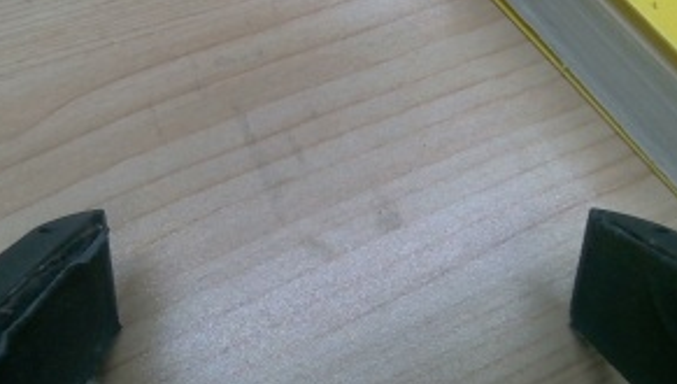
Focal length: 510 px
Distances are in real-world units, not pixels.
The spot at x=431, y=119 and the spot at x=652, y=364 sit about 67 mm from each other.
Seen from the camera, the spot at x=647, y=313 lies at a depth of 77 mm.
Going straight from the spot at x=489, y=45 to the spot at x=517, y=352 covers 77 mm.
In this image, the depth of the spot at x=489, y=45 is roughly 135 mm.
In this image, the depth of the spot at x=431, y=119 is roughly 123 mm.
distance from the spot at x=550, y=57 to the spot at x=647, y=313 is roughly 77 mm
